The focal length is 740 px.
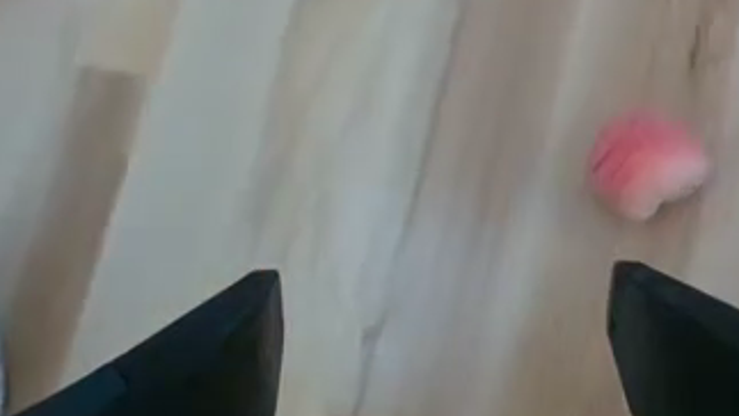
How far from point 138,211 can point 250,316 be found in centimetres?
16.7

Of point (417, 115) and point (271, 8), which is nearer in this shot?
point (417, 115)

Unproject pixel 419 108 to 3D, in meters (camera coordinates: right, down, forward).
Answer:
(0.015, -0.030, 0.219)

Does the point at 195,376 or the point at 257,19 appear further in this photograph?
the point at 257,19

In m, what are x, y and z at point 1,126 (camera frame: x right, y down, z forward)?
(-0.133, -0.029, 0.266)

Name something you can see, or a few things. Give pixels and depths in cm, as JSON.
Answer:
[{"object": "small pink toy fruit", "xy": [644, 163], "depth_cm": 17.5}]

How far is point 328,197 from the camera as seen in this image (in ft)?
0.733

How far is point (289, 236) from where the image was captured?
0.226 meters

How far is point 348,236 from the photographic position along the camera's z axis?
22.0 centimetres

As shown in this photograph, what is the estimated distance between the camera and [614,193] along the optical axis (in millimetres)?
183

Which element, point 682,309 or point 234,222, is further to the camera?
point 234,222

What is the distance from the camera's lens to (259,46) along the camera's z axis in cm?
23.9

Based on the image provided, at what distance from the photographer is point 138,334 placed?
236 millimetres

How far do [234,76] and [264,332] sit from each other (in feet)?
0.531

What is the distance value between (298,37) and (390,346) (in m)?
0.101

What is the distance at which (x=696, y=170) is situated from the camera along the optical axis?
175 millimetres

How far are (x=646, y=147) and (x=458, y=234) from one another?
5.8 cm

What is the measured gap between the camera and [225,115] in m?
0.239
